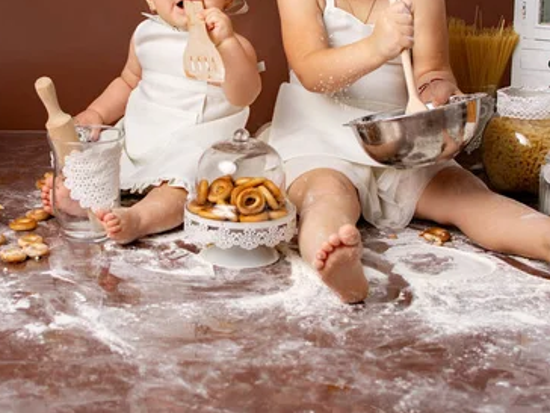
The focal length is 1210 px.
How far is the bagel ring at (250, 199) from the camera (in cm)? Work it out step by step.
Opposite edges: (236, 201), (266, 201)
True size ≈ 4.3 cm
Size in pixels = 266 - 236 = 30 px
Distance from the camera = focal length * true size / size in pixels = 1210 * 4.3 / 30 = 173.4 cm
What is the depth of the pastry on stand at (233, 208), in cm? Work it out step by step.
Opposite edges: (239, 129), (239, 270)
True size ≈ 20.8 cm
Size in pixels = 270 - 129 = 141 px
Distance from the camera = focal length * true size / size in pixels = 1210 * 20.8 / 141 = 178.5 cm
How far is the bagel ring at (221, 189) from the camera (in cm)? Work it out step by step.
Opposite edges: (209, 187), (234, 187)
True size ≈ 3.6 cm
Size in pixels = 234 - 209 = 25 px
Distance from the camera = focal length * true size / size in pixels = 1210 * 3.6 / 25 = 174.2 cm
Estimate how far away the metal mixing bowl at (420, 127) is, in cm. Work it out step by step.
Opposite edges: (356, 139), (493, 109)
True size ≈ 20.6 cm
Size in pixels = sqrt((493 - 356)^2 + (139 - 109)^2) = 140 px
Distance from the camera = focal length * true size / size in pixels = 1210 * 20.6 / 140 = 178.0 cm
